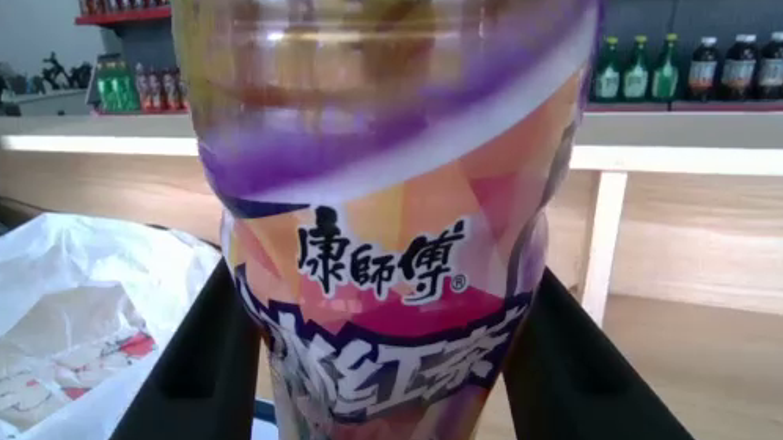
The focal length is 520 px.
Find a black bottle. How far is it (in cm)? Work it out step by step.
Location: (775, 55)
Opposite edges: (769, 98), (780, 31)
Apparent span = sqrt((780 - 769)^2 + (98 - 31)^2) = 68 px
Physical span: about 17.4 cm
Depth = focal length * physical span / apparent span = 520 * 17.4 / 68 = 133.1 cm
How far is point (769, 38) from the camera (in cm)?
150.6
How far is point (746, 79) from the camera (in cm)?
141.8
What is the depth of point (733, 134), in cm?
39.1
